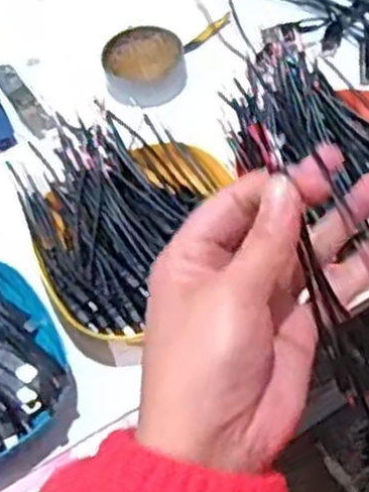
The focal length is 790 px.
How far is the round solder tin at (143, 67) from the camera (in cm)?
62.6
